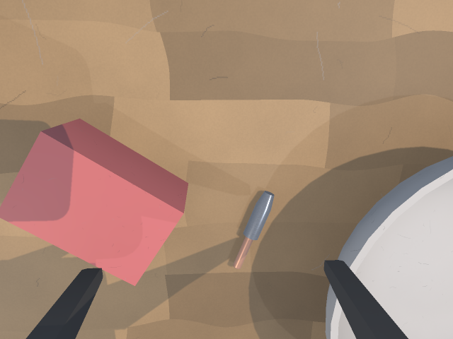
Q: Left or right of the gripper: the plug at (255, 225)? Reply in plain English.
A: Right for the plug at (255, 225).
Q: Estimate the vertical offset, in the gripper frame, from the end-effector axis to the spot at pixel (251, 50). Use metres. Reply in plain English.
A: I'd say 0.075 metres up.
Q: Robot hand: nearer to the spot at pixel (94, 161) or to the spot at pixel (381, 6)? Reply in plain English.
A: The spot at pixel (94, 161), it's closer.
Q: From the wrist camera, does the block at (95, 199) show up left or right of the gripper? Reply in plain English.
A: From what I can see, left.
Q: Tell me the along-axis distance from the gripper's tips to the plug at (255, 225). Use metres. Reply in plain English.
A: I'd say 0.036 metres.
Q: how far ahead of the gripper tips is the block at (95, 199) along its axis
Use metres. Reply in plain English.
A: Around 0.007 metres to go.
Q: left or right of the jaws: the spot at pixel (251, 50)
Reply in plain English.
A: Easy: right.
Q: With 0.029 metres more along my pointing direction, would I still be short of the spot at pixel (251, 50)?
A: Yes
